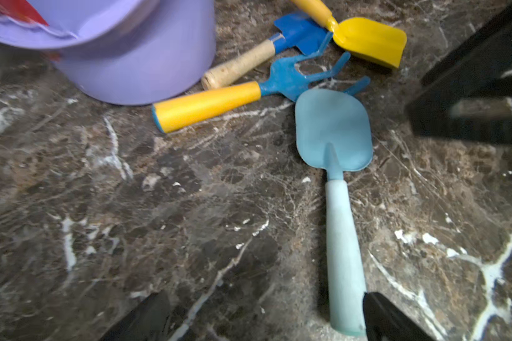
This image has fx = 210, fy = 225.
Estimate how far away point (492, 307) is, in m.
0.16
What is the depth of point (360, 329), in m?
0.13
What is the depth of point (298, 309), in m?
0.15
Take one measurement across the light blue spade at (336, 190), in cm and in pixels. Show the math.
Real span: about 19.8 cm
Opposite edges: (331, 90), (344, 333)
Apparent span = sqrt((344 - 331)^2 + (333 - 90)^2) = 243 px
